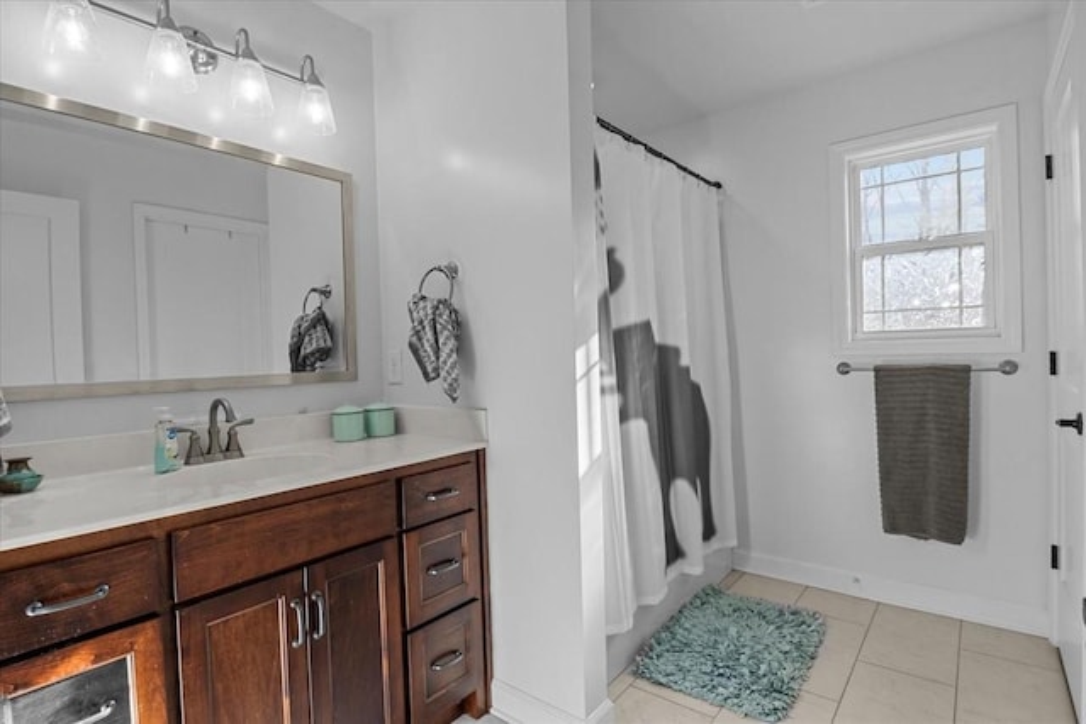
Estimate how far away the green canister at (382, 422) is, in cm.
209.4
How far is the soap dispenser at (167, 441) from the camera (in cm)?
157.1
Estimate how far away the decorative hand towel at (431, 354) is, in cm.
188.8
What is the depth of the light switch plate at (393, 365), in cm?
225.2
